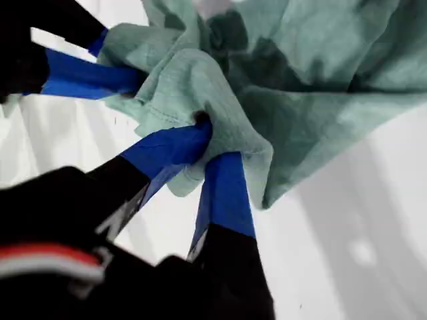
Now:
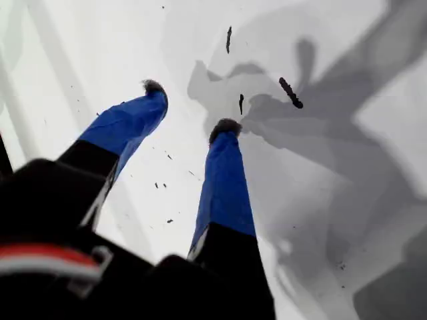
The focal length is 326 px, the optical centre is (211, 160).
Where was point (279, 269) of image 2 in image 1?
out of view
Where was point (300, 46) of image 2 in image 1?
out of view
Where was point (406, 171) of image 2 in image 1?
out of view
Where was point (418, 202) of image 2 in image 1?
out of view
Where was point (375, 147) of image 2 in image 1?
out of view
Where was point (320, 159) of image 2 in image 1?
out of view
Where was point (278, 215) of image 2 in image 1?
out of view
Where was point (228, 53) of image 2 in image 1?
out of view
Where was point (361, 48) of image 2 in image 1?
out of view
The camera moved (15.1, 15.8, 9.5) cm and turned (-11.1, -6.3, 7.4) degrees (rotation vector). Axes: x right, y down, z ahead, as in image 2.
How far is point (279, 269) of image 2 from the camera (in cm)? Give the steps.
Match in image 1: out of view, so can't triangulate
Depth by eye ≈ 18.9 cm
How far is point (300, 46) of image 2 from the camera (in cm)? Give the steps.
Match in image 1: out of view, so can't triangulate
Depth by eye ≈ 13.7 cm
